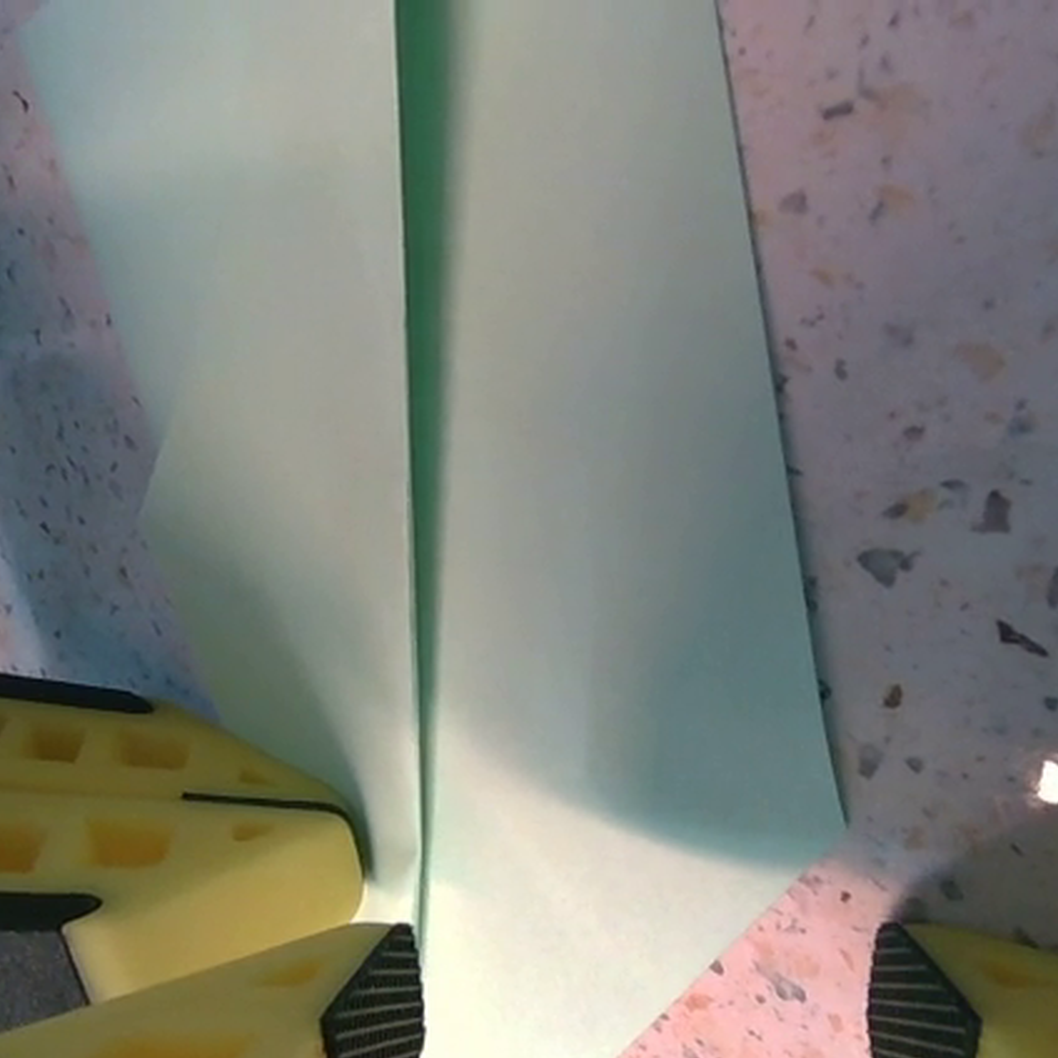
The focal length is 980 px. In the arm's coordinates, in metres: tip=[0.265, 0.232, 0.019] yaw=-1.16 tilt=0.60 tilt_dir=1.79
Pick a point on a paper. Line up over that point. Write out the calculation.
Paper: at (625, 759)
Spot straight below the gripper: (716, 898)
Gap right in the image ~ -0.011 m
Gap up in the image ~ 0.014 m
Image right, in the arm's axes = (cos(yaw), sin(yaw)) = (cos(-1.16), sin(-1.16)) = (0.399, -0.917)
Image up, in the arm's axes = (-sin(yaw), cos(yaw)) = (0.917, 0.399)
Move = gap right * image right + gap up * image up = -0.011 * (0.399, -0.917) + 0.014 * (0.917, 0.399) = (0.008, 0.016) m
Goal = tip + move = (0.265, 0.232) + (0.008, 0.016) = (0.273, 0.248) m
Length of the move = sqrt(0.008**2 + 0.016**2) = 0.018 m
Lined up already (within 0.02 m)? 0.018 < 0.02, so yes
